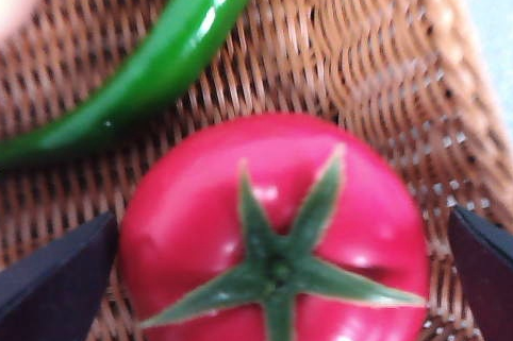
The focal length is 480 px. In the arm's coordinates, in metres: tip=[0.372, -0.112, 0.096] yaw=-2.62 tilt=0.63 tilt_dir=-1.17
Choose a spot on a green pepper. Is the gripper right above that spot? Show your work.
Green pepper: at (192, 12)
Where the gripper would land: (288, 222)
Gap right in the image ≈ -0.030 m
Gap up in the image ≈ 0.072 m
Image right, in the arm's axes = (cos(yaw), sin(yaw)) = (cos(-2.62), sin(-2.62)) = (-0.867, -0.498)
Image up, in the arm's axes = (-sin(yaw), cos(yaw)) = (0.498, -0.867)
Move = gap right × image right + gap up × image up = -0.030 × (-0.867, -0.498) + 0.072 × (0.498, -0.867) = (0.062, -0.047) m
New position = tip + move = (0.372, -0.112) + (0.062, -0.047) = (0.434, -0.159) m
Distance to move = √(0.062² + (-0.047)²) = 0.078 m
Lined up (within 0.02 m)? 0.078 ≥ 0.02, so no
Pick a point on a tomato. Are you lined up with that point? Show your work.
Tomato: at (277, 235)
Where the gripper would land: (288, 222)
Gap right in the image ≈ -0.004 m
Gap up in the image ≈ -0.003 m
Image right, in the arm's axes = (cos(yaw), sin(yaw)) = (cos(-2.62), sin(-2.62)) = (-0.867, -0.498)
Image up, in the arm's axes = (-sin(yaw), cos(yaw)) = (0.498, -0.867)
Move = gap right × image right + gap up × image up = -0.004 × (-0.867, -0.498) + (-0.003) × (0.498, -0.867) = (0.002, 0.005) m
New position = tip + move = (0.372, -0.112) + (0.002, 0.005) = (0.374, -0.107) m
Distance to move = √(0.002² + 0.005²) = 0.005 m
Lined up (within 0.02 m)? 0.005 < 0.02, so yes
